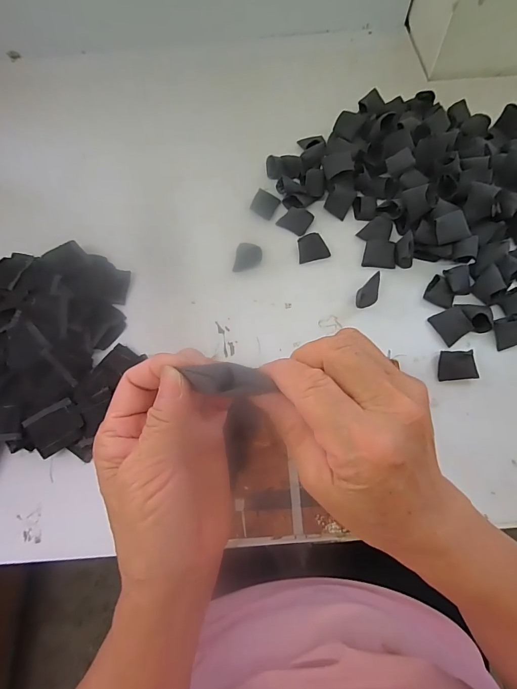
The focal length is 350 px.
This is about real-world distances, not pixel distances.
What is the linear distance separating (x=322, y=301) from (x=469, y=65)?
1.701 feet

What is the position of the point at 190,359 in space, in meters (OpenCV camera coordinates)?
(-0.034, 0.008, 0.180)

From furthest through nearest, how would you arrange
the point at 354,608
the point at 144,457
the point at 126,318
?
the point at 126,318, the point at 354,608, the point at 144,457

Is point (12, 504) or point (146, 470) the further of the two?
point (12, 504)

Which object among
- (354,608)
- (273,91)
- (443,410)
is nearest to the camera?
(354,608)

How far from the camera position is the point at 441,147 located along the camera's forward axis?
49.1 cm

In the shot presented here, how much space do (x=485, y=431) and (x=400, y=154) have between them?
38.4 cm

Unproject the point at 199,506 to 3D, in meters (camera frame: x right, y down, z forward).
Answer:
(-0.030, 0.081, 0.176)

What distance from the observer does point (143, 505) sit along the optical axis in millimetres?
154

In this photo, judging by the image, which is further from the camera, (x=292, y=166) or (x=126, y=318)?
(x=292, y=166)

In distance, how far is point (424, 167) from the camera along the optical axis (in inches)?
19.48

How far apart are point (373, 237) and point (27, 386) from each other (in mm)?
469

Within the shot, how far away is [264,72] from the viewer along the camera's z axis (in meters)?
0.782

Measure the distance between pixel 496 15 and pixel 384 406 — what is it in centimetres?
74.4

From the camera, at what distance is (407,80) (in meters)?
0.663

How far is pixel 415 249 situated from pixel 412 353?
0.148m

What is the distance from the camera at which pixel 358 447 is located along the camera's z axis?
13.5cm

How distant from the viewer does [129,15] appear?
700mm

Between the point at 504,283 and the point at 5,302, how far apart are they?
59.1 cm

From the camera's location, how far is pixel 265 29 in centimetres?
74.5

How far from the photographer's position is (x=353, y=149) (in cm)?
51.9

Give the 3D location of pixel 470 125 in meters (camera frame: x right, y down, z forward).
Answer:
(0.332, -0.343, 0.552)

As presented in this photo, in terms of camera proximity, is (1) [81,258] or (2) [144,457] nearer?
(2) [144,457]
